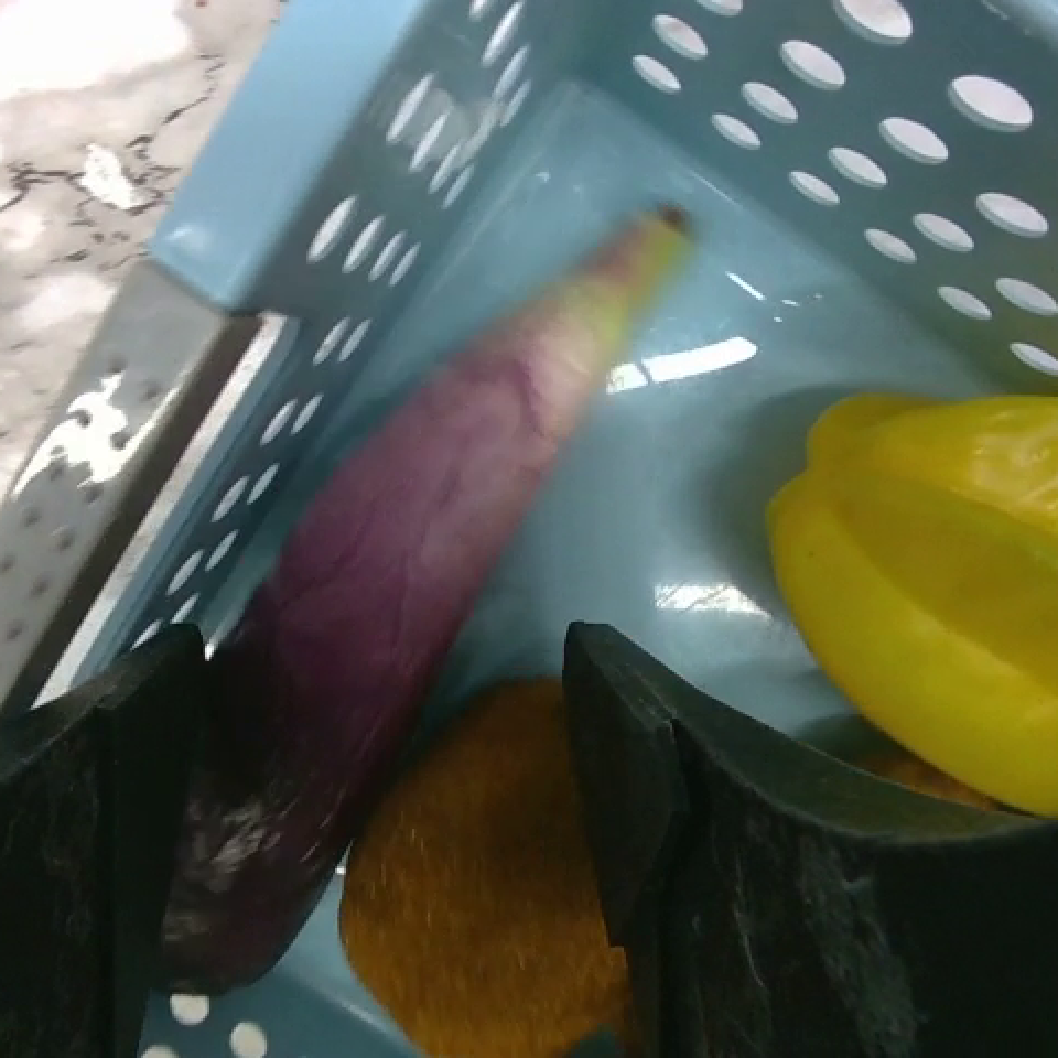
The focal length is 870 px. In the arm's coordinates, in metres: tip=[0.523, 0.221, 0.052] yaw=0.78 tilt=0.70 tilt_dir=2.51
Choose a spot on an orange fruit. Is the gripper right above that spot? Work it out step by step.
Orange fruit: pixel (477, 880)
Going straight down, the gripper lands at: (385, 639)
Gap right in the image ≈ 0.016 m
Gap up in the image ≈ -0.035 m
Image right, in the arm's axes = (cos(yaw), sin(yaw)) = (cos(0.78), sin(0.78)) = (0.711, 0.703)
Image up, in the arm's axes = (-sin(yaw), cos(yaw)) = (-0.703, 0.711)
Move = gap right × image right + gap up × image up = 0.016 × (0.711, 0.703) + (-0.035) × (-0.703, 0.711) = (0.036, -0.014) m
Target = tip + move = (0.523, 0.221) + (0.036, -0.014) = (0.559, 0.207) m
Distance to move = √(0.036² + (-0.014)²) = 0.039 m
Lined up (within 0.02 m)? 0.039 ≥ 0.02, so no
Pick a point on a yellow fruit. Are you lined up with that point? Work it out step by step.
Yellow fruit: pixel (951, 596)
Going straight down, the gripper lands at: (385, 639)
Gap right in the image ≈ 0.085 m
Gap up in the image ≈ 0.015 m
Image right, in the arm's axes = (cos(yaw), sin(yaw)) = (cos(0.78), sin(0.78)) = (0.711, 0.703)
Image up, in the arm's axes = (-sin(yaw), cos(yaw)) = (-0.703, 0.711)
Move = gap right × image right + gap up × image up = 0.085 × (0.711, 0.703) + 0.015 × (-0.703, 0.711) = (0.050, 0.070) m
Target = tip + move = (0.523, 0.221) + (0.050, 0.070) = (0.573, 0.291) m
Distance to move = √(0.050² + 0.070²) = 0.086 m
Lined up (within 0.02 m)? 0.086 ≥ 0.02, so no
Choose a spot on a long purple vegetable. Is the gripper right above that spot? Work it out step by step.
Long purple vegetable: pixel (400, 552)
Going straight down, the gripper lands at: (385, 639)
Gap right in the image ≈ 0.003 m
Gap up in the image ≈ 0.018 m
Image right, in the arm's axes = (cos(yaw), sin(yaw)) = (cos(0.78), sin(0.78)) = (0.711, 0.703)
Image up, in the arm's axes = (-sin(yaw), cos(yaw)) = (-0.703, 0.711)
Move = gap right × image right + gap up × image up = 0.003 × (0.711, 0.703) + 0.018 × (-0.703, 0.711) = (-0.011, 0.015) m
Target = tip + move = (0.523, 0.221) + (-0.011, 0.015) = (0.512, 0.236) m
Distance to move = √((-0.011)² + 0.015²) = 0.019 m
Lined up (within 0.02 m)? 0.019 < 0.02, so yes
